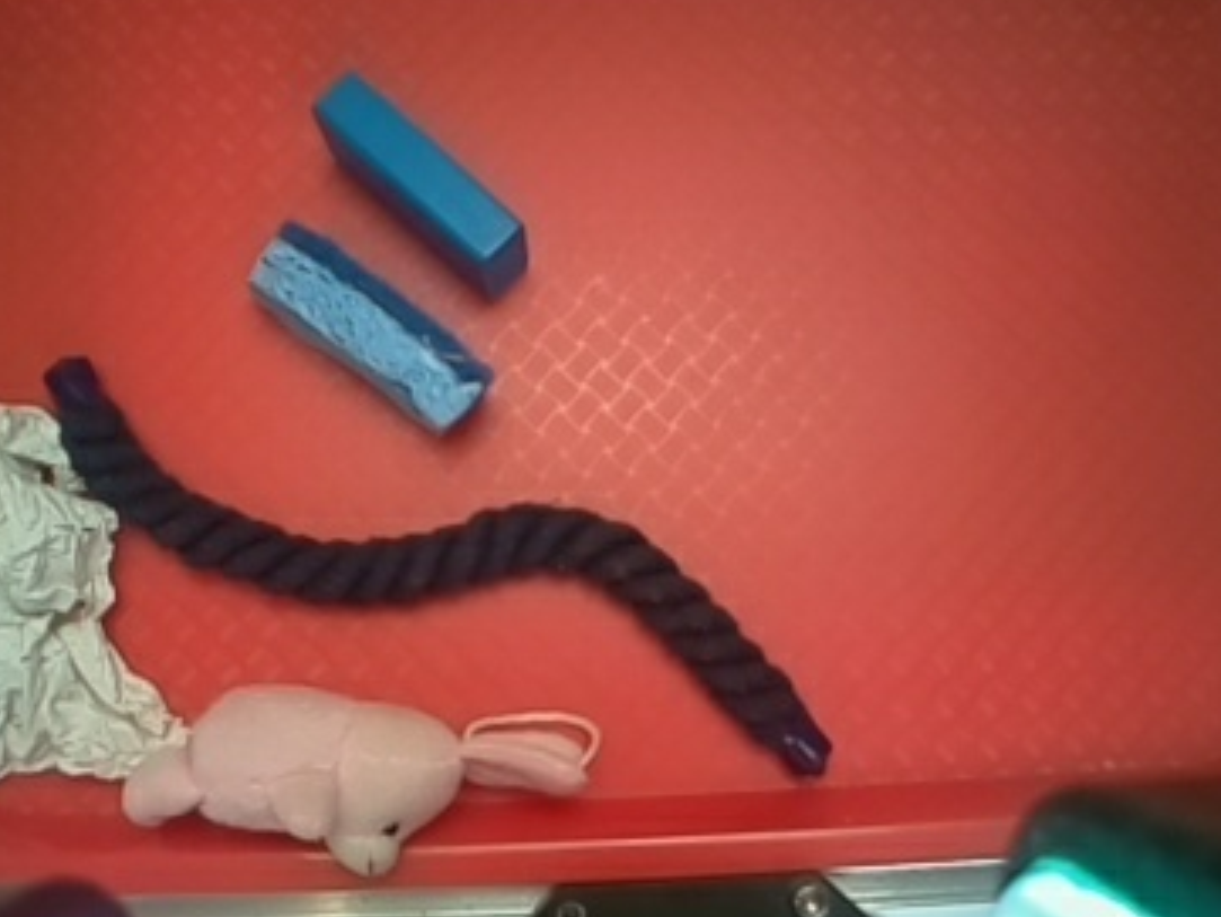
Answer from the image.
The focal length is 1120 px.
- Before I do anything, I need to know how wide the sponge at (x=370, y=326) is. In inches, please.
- To grasp the sponge at (x=370, y=326), the gripper must open about 0.9 inches.
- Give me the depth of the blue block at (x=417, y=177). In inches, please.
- From the viewpoint of this photo, the blue block at (x=417, y=177) is 11.1 inches away.
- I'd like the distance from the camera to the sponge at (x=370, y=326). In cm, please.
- From the lens, the sponge at (x=370, y=326) is about 28.2 centimetres away.
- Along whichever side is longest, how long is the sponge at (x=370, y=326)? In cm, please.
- Along its longest axis, the sponge at (x=370, y=326) measures 6.8 centimetres.
